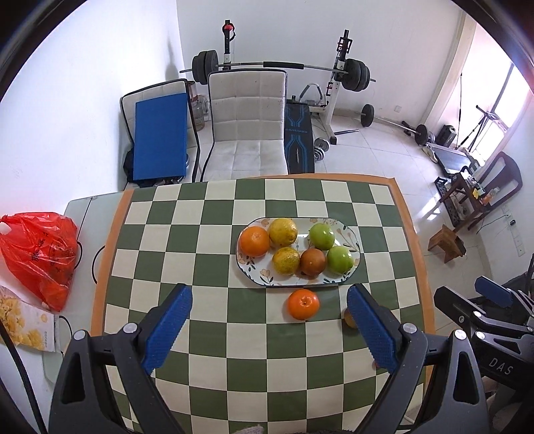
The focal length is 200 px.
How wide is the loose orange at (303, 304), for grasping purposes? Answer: Approximately 2.5 inches
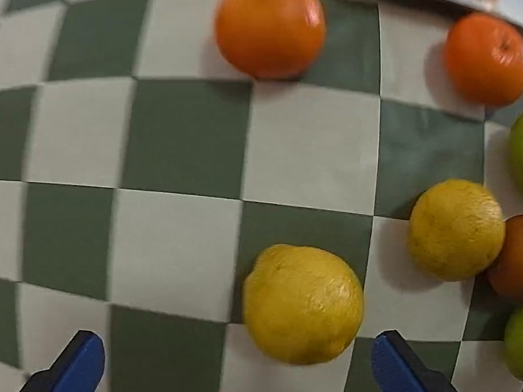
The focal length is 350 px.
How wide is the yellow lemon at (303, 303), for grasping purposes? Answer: Approximately 2.2 inches
